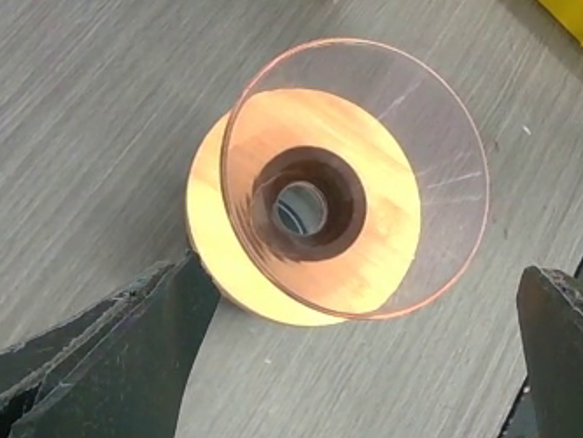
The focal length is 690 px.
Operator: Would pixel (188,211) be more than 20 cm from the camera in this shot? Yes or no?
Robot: Yes
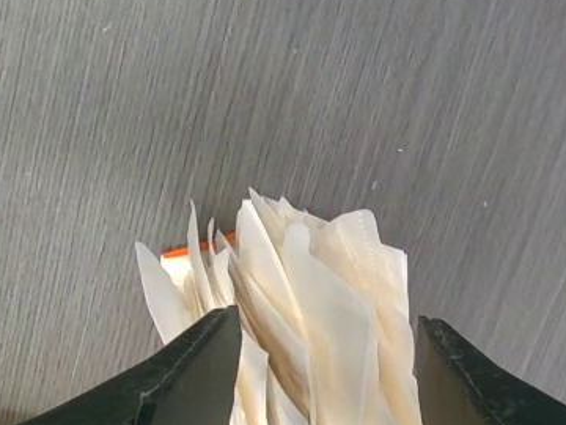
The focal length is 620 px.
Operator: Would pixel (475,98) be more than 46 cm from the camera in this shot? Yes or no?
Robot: No
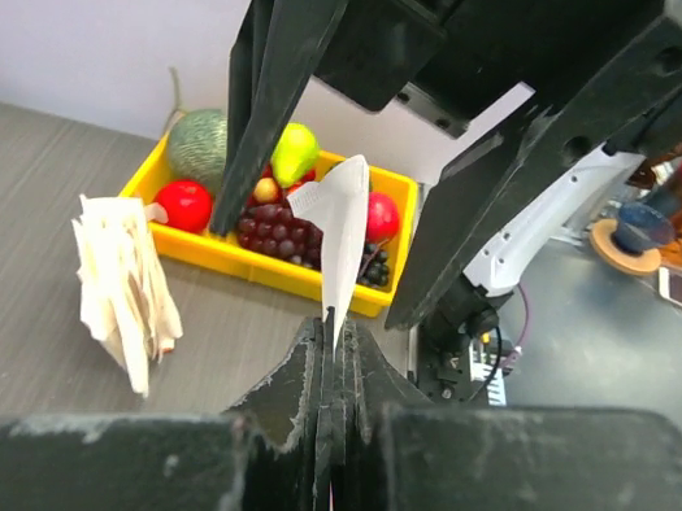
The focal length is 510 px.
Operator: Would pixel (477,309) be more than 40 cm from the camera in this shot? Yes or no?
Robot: Yes
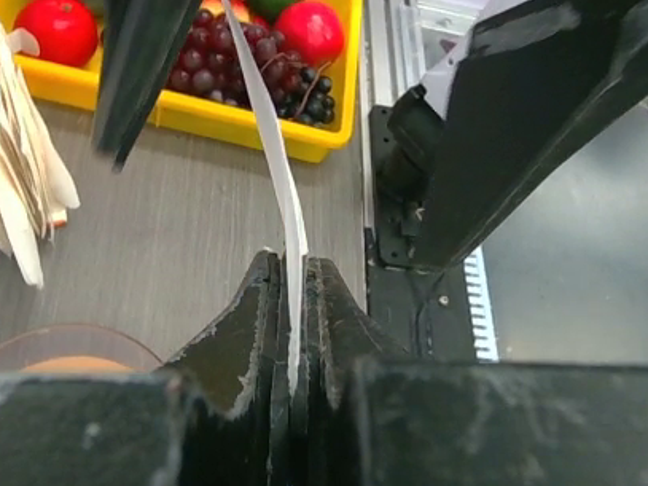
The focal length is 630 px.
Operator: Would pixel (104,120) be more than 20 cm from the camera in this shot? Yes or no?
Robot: No
